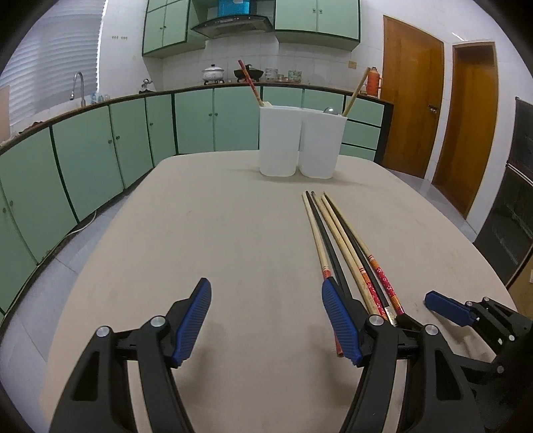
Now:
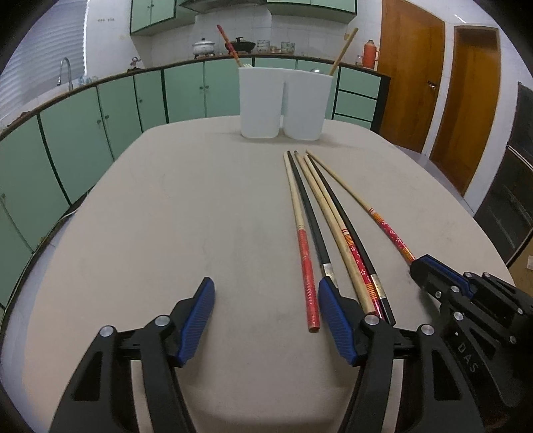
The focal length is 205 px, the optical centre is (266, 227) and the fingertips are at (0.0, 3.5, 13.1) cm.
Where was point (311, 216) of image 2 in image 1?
[333, 257]
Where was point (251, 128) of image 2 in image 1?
[269, 166]
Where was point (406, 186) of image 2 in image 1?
[412, 222]
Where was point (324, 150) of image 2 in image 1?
[338, 189]
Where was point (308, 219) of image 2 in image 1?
[330, 259]
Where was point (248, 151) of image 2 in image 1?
[267, 189]
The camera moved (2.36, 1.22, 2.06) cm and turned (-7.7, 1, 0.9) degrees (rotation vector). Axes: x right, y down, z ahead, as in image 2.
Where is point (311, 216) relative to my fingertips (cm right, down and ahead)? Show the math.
In image 1: (333, 257)
Lens distortion: too large to triangulate
Depth by eye ≈ 17.7 cm
Right of the camera = (x - centre x) · depth / focal length = (311 - 266) · 17.7 / 205 = 3.9 cm
Down from the camera = (y - centre y) · depth / focal length = (216 - 227) · 17.7 / 205 = -0.9 cm
From the fingertips = (right, down, depth) - fingertips = (3.9, -0.9, 17.7) - (0.0, 3.5, 13.1) = (3.9, -4.4, 4.6) cm
Would closing now pinch that exact spot? no
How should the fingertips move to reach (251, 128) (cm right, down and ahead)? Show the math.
In image 1: (269, 166)
Lens distortion: too large to triangulate
Depth by eye ≈ 31.0 cm
Right of the camera ≈ -2.6 cm
Down from the camera ≈ -16.3 cm
From the fingertips = (right, down, depth) - fingertips = (-2.6, -16.3, 31.0) - (0.0, 3.5, 13.1) = (-2.6, -19.8, 17.9) cm
Would closing now pinch that exact spot? no
